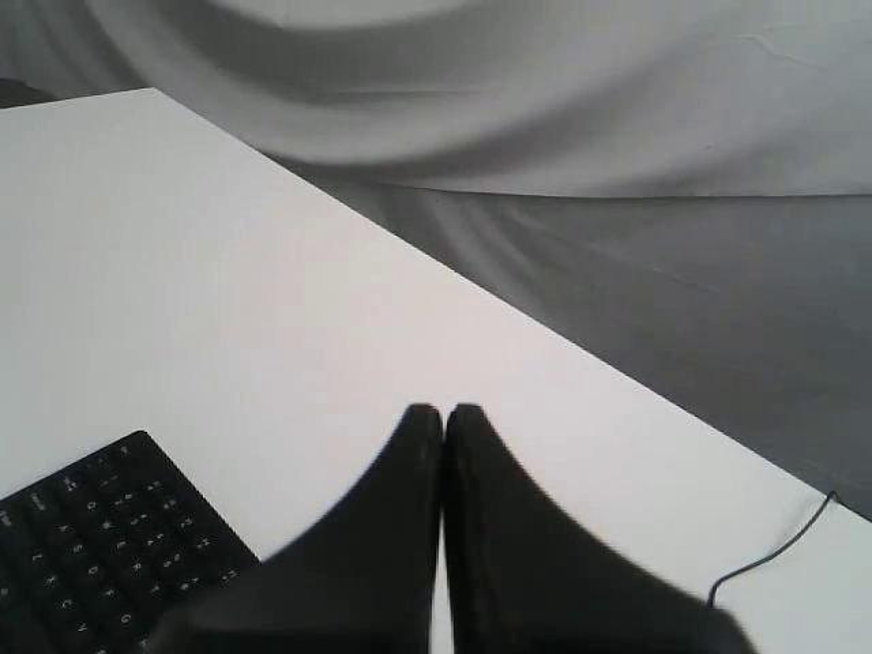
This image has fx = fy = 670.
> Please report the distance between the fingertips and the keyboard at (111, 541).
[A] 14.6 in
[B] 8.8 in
A
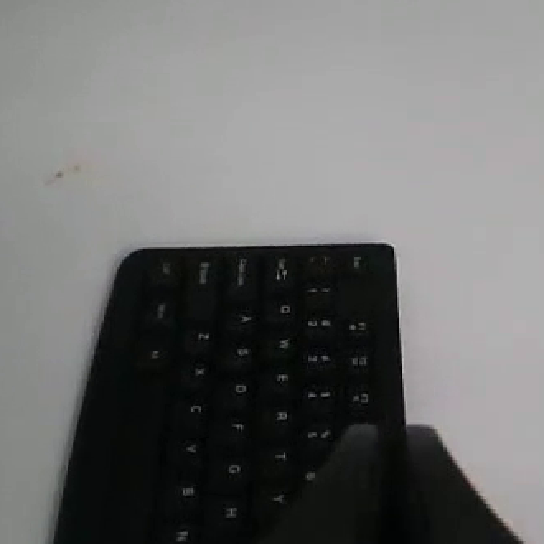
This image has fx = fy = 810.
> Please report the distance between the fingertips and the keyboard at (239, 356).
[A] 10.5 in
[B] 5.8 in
A
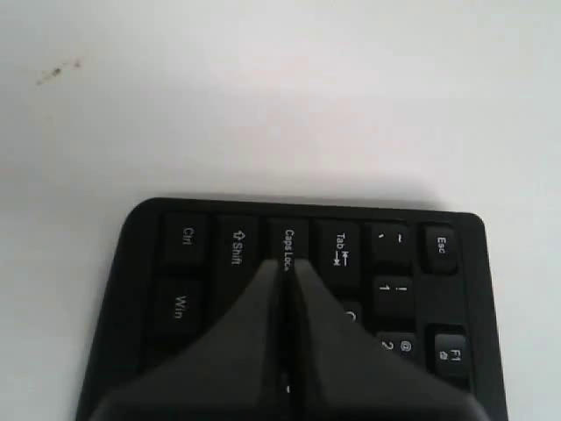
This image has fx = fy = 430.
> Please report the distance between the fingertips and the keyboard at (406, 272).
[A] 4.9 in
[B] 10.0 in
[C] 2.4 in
C
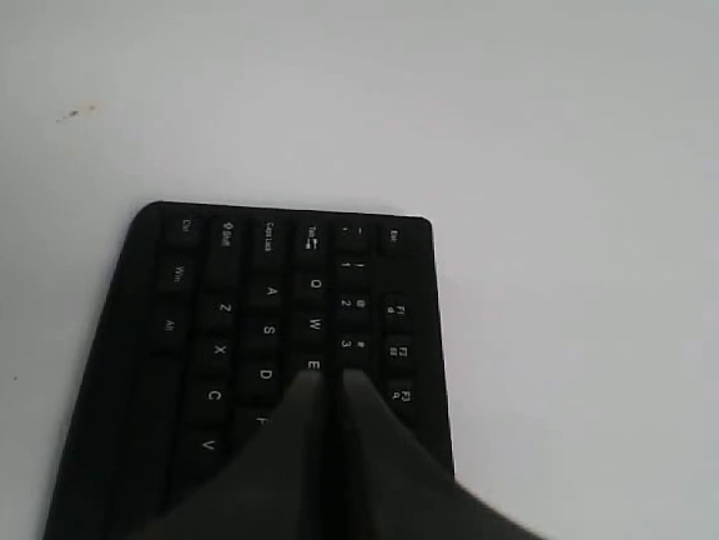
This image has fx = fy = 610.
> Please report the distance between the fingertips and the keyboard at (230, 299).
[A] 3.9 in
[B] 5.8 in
B
